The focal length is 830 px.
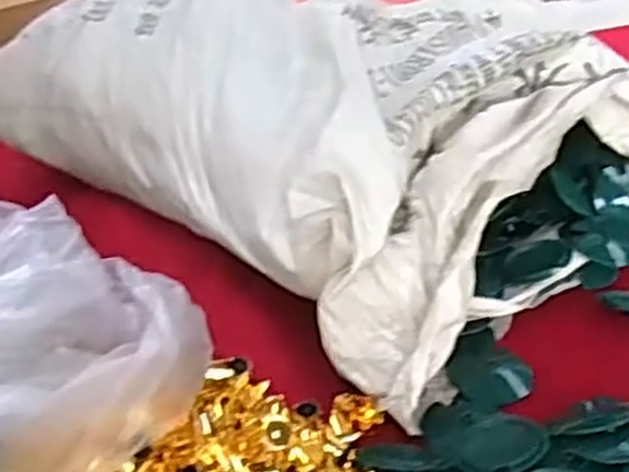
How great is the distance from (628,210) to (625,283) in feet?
0.264

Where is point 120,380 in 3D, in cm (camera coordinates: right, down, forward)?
(-13.2, 10.0, 57.9)

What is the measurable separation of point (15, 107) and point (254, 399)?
62.5cm

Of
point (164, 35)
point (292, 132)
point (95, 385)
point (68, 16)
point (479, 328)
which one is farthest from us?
point (68, 16)

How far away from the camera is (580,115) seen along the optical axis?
81.3 cm

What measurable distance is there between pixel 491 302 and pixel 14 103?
69.9cm

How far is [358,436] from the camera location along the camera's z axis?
0.668 metres

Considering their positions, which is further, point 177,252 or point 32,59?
point 32,59

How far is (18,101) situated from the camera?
1.124 m

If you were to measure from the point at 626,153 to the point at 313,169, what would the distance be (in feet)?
1.286

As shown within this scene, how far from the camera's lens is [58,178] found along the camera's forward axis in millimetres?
1117

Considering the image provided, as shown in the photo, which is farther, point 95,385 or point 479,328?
point 479,328

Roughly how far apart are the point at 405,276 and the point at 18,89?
0.674 meters

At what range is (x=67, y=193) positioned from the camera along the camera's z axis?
1.098 metres

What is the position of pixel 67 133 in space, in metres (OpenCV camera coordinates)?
(-0.296, -0.122, 1.047)

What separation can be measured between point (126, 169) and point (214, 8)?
0.210 metres

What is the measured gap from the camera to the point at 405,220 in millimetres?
710

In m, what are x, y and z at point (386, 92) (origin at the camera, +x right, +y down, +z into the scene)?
(0.066, -0.131, 0.766)

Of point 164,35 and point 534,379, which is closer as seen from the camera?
point 534,379

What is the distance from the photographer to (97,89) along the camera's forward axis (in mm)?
967

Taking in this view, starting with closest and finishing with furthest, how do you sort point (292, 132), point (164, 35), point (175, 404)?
1. point (175, 404)
2. point (292, 132)
3. point (164, 35)

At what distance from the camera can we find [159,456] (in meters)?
0.632

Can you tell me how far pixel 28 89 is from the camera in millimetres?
1100
